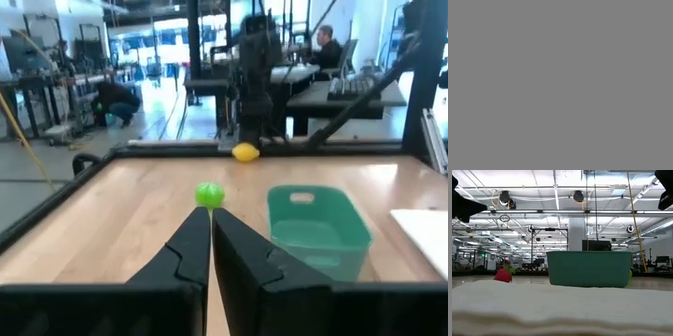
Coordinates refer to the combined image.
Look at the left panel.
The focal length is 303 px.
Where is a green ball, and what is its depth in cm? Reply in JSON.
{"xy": [209, 195], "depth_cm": 49.0}
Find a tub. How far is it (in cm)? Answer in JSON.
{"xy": [319, 229], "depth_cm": 41.8}
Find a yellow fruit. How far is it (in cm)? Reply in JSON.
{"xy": [246, 151], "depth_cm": 69.3}
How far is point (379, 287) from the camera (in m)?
0.035
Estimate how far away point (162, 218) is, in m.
0.488
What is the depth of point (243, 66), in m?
0.562
